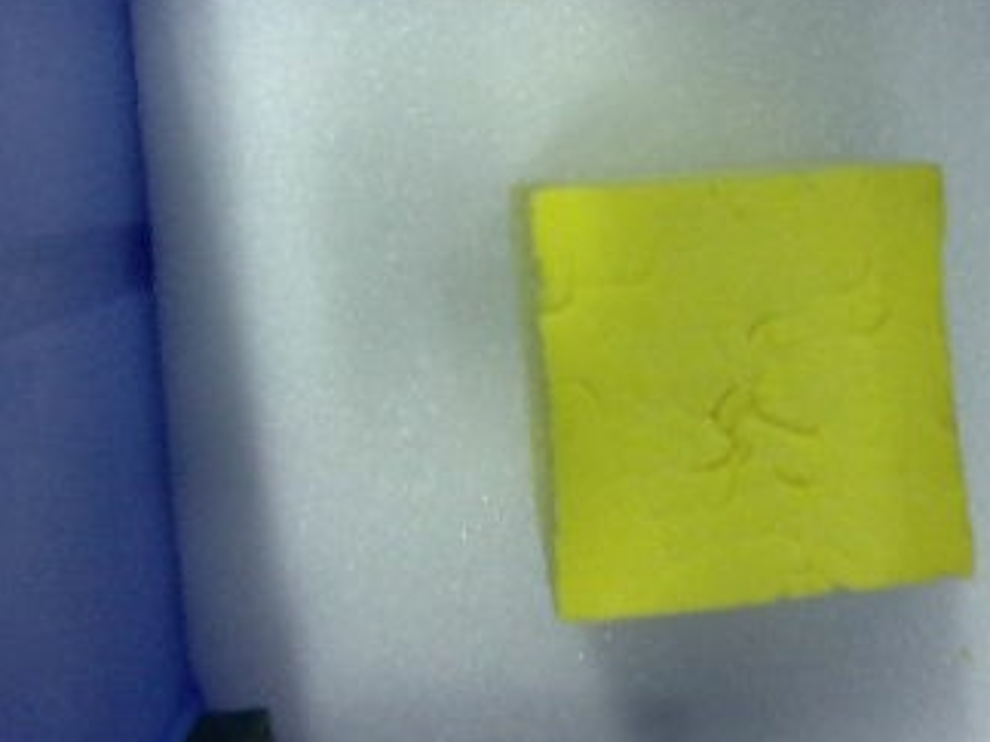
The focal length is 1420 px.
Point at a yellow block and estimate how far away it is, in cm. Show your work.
Position in the image: (752, 439)
Opposite edges: (735, 176), (765, 598)
Size in pixels = √((765 - 735)² + (598 - 176)²) = 423 px
Physical size ≈ 6.0 cm
Depth = focal length × physical size / size in pixels = 1420 × 6.0 / 423 = 20.1 cm
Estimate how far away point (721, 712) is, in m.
0.262
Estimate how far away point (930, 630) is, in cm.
26.4
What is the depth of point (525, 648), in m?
0.259
